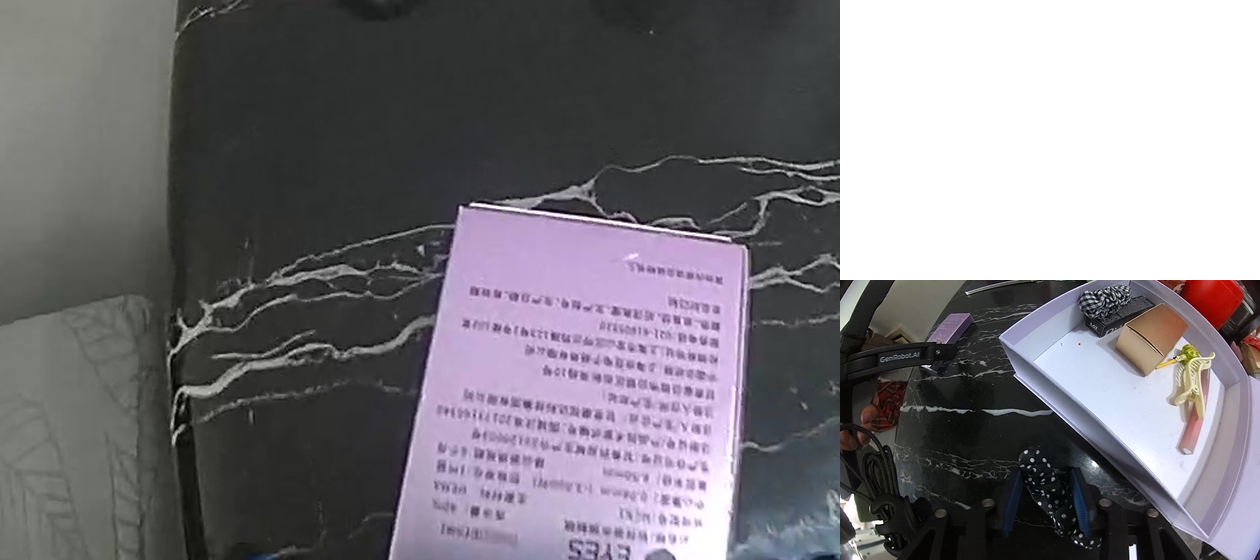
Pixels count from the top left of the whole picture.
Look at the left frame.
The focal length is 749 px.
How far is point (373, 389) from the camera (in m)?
0.129
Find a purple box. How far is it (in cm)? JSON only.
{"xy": [561, 479], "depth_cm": 10.9}
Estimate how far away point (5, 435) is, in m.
0.403
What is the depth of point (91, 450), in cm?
40.6
